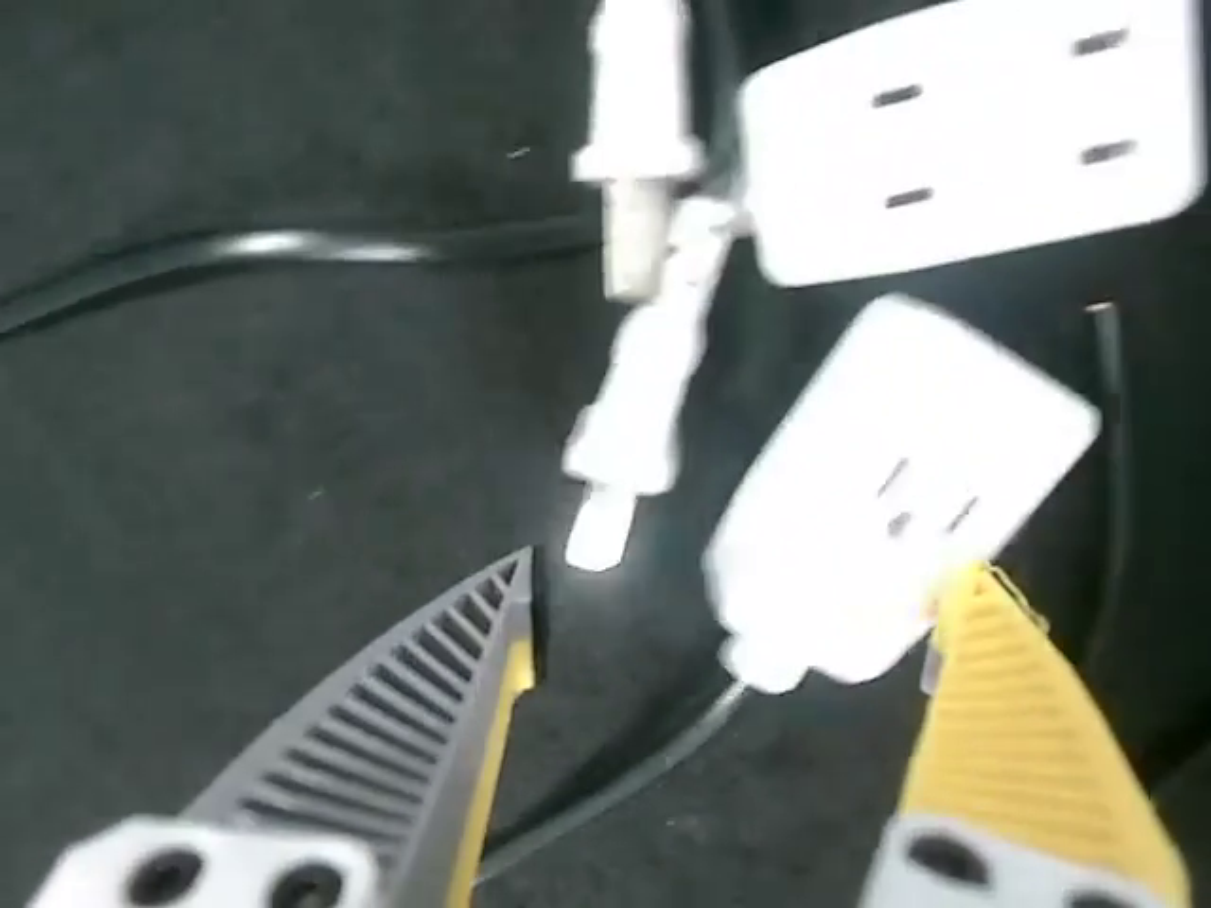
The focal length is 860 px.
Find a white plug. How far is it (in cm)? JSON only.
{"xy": [928, 439], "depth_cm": 10.6}
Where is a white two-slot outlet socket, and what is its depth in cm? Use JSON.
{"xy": [956, 131], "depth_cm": 9.7}
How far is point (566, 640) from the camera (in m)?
0.14
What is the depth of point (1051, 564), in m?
0.13
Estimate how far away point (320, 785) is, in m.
0.08
